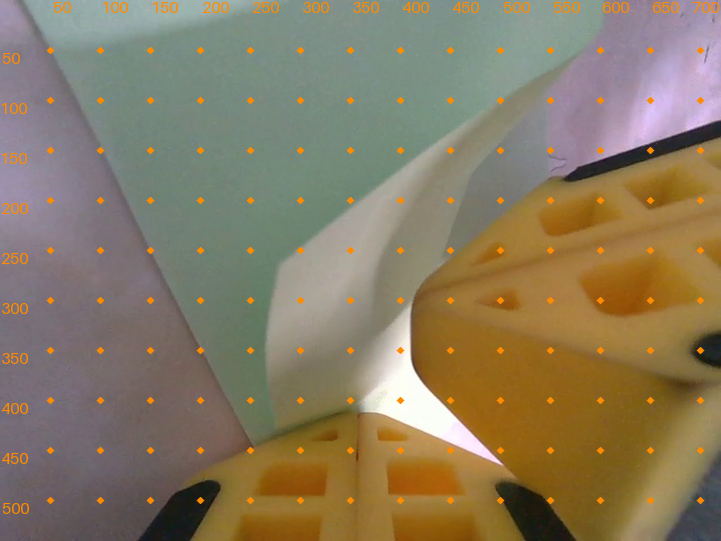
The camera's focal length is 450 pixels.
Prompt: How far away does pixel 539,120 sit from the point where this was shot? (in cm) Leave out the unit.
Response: 11.0

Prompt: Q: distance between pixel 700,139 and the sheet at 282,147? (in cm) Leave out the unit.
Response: 6.5

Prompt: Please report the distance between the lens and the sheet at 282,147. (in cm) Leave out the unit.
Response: 6.9

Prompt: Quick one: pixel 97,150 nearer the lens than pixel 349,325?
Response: yes

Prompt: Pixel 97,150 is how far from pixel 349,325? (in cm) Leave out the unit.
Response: 5.1

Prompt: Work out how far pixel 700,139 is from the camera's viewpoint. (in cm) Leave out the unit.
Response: 6.8

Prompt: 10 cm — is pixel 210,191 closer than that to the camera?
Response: yes

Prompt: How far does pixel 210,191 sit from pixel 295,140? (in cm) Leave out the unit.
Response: 1.6

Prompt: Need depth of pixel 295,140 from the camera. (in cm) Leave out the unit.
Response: 7.0

